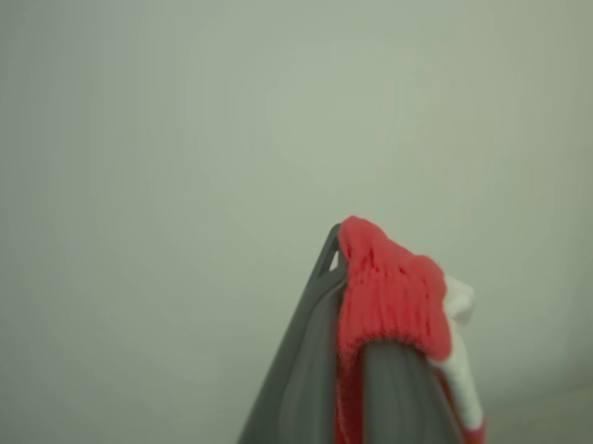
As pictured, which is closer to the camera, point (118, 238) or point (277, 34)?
point (277, 34)

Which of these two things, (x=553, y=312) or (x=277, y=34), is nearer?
(x=277, y=34)

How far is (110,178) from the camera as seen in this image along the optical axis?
2.124 feet

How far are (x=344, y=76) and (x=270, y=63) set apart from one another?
14.5cm

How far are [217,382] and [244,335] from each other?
0.423ft

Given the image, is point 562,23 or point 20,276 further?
point 20,276

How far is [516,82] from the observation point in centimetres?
60.2

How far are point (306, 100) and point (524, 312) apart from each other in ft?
2.402

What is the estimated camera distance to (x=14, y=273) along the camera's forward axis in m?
0.673

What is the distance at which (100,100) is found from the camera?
2.032 ft

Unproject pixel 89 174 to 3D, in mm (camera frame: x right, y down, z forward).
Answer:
(-402, -93, 647)

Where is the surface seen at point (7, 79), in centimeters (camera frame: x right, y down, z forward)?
(-54.4, -27.0, 61.8)

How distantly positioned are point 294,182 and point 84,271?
46.7 centimetres

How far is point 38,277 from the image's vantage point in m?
0.675

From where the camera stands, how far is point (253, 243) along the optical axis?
676 millimetres

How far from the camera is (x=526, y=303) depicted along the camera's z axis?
0.698 m

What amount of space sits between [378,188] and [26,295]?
0.764m

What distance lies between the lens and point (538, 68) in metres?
0.589

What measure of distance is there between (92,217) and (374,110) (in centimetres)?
61.2

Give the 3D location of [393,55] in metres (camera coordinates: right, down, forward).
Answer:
(0.194, -0.334, 0.592)

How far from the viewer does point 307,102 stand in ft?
2.037
